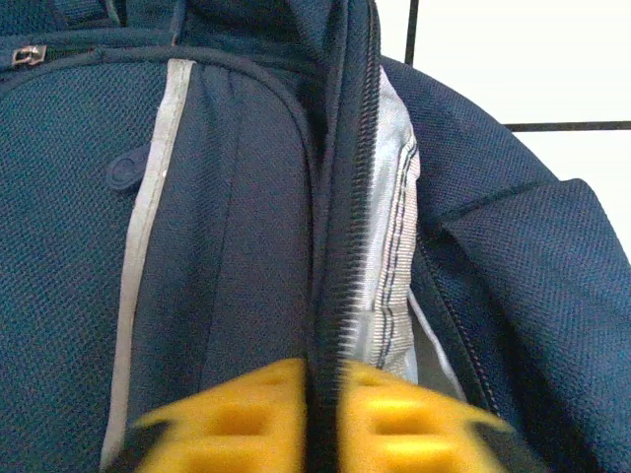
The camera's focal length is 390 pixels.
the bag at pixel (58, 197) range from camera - 13.6 cm
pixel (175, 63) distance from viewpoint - 14.5 cm
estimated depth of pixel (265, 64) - 14.8 cm
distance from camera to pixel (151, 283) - 12.2 cm
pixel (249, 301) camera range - 11.9 cm
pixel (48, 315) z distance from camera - 12.5 cm
